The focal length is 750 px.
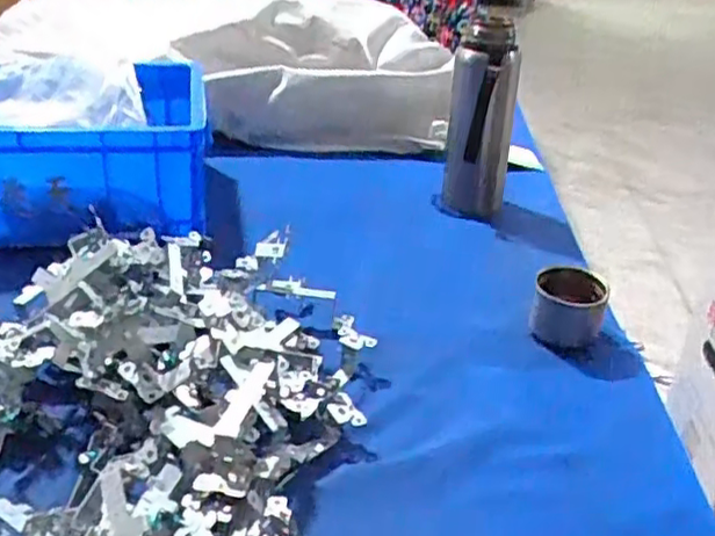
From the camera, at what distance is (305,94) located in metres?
1.040

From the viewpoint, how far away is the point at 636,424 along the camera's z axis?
0.580 m

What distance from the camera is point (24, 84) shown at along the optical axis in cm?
83.0

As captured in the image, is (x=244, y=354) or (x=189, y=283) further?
(x=189, y=283)

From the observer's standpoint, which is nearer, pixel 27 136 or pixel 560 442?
pixel 560 442

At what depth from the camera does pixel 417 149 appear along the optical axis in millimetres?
1097

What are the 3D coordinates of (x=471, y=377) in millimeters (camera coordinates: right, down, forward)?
(93, 89, 612)

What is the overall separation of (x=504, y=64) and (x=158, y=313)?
501 millimetres

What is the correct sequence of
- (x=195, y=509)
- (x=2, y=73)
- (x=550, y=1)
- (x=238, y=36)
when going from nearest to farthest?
(x=195, y=509) → (x=2, y=73) → (x=238, y=36) → (x=550, y=1)

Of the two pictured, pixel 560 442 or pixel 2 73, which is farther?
pixel 2 73

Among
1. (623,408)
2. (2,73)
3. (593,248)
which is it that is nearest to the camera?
(623,408)

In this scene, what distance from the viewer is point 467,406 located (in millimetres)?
577

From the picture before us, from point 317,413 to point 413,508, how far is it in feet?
0.313

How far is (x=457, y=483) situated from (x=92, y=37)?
0.942 meters

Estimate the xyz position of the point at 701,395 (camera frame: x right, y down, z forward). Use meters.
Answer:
(0.545, 0.201, 1.189)

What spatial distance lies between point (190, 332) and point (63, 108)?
14.18 inches

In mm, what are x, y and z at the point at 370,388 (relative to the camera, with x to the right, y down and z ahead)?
(10, 94, 590)

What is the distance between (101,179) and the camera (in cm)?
71.1

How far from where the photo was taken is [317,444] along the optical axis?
1.728 ft

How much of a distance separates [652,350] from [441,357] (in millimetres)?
1433

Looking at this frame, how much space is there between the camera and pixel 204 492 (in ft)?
1.446

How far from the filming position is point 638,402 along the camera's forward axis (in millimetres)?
603

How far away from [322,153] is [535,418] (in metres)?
0.568
